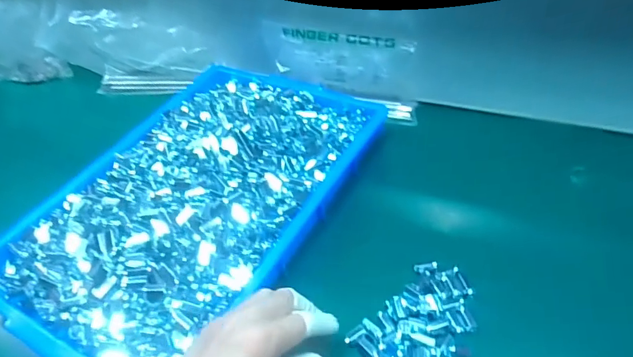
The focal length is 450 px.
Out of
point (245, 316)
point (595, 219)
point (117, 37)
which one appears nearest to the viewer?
point (245, 316)

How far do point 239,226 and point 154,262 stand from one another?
83 millimetres

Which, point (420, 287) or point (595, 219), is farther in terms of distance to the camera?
point (595, 219)

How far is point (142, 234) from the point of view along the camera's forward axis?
42.5 cm

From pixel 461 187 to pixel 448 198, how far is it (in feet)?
0.074

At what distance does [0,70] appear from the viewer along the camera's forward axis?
828 millimetres

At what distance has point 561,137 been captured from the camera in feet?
1.750

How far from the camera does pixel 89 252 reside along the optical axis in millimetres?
428

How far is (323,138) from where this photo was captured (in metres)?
0.539

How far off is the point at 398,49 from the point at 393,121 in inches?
3.89

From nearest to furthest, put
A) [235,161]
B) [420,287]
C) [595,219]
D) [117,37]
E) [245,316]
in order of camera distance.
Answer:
[245,316] < [420,287] < [235,161] < [595,219] < [117,37]

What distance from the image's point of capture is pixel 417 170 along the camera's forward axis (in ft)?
2.043

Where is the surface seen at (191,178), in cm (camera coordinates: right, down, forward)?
(-12.5, 0.0, 45.2)

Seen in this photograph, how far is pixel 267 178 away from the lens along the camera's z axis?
1.566ft

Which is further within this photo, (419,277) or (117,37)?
(117,37)

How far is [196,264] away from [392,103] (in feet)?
1.147

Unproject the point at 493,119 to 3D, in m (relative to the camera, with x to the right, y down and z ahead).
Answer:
(0.228, -0.075, 0.584)

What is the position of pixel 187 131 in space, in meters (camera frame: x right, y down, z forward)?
(-0.149, -0.054, 0.525)

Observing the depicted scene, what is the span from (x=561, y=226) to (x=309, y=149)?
31.5cm

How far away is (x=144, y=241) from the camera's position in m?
0.420

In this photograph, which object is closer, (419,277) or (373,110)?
(419,277)

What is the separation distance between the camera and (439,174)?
0.615 meters

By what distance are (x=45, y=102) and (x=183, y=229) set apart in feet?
1.774
